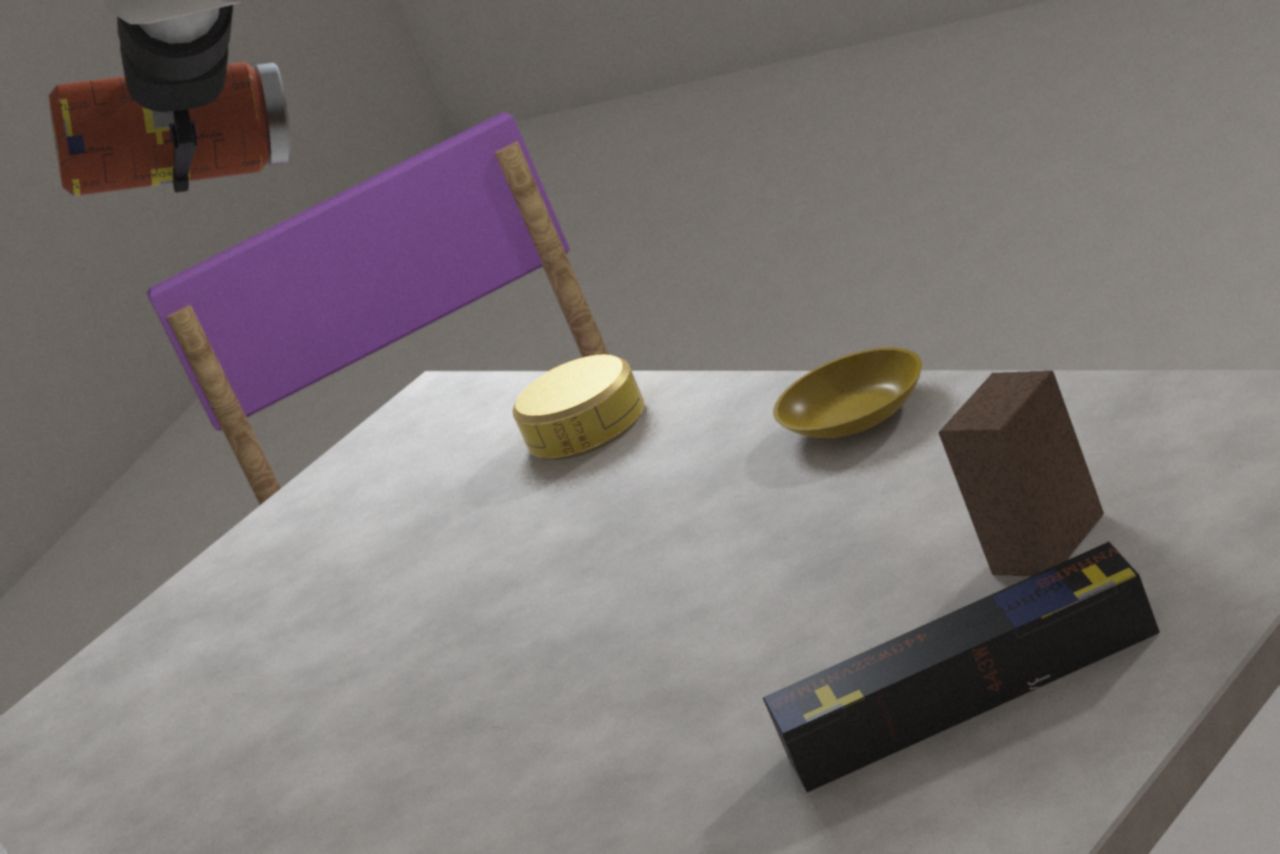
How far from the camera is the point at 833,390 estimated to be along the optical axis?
1.766 meters

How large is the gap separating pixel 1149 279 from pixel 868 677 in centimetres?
274.3

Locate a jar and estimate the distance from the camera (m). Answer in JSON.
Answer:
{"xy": [142, 139], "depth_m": 1.744}

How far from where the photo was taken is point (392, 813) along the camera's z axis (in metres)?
1.518

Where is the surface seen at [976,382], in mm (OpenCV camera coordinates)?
(207, -27, 1716)

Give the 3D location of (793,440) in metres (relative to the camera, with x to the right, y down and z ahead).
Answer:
(0.096, 0.008, 1.742)

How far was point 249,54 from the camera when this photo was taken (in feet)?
17.699

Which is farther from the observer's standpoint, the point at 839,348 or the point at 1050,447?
the point at 839,348

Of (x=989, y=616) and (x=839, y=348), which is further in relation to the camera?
(x=839, y=348)

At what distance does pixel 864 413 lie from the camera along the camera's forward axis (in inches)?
68.03

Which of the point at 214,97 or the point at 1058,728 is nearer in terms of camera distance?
the point at 1058,728

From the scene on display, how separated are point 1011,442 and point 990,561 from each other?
0.080 meters

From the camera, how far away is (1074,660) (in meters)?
1.381

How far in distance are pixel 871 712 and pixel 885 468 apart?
12.37 inches

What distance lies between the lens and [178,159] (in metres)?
1.697

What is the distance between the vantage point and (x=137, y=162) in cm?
175.0

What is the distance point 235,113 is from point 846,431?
1.423 feet

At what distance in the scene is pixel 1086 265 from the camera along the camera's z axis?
163.63 inches
